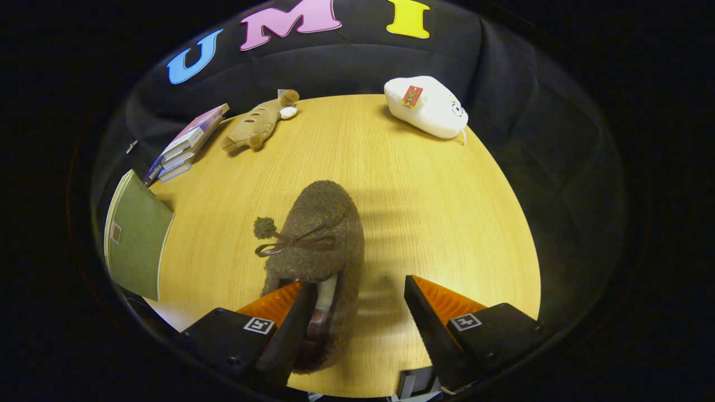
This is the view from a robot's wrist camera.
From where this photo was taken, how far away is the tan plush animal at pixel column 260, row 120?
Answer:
About 32.2 cm.
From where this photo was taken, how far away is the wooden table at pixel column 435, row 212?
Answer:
About 24.2 cm.
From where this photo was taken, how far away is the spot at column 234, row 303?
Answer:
About 17.1 cm.
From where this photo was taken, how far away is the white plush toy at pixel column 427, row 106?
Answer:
About 26.7 cm.
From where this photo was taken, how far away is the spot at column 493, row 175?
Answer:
About 28.0 cm.
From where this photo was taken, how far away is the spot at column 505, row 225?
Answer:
About 22.3 cm.
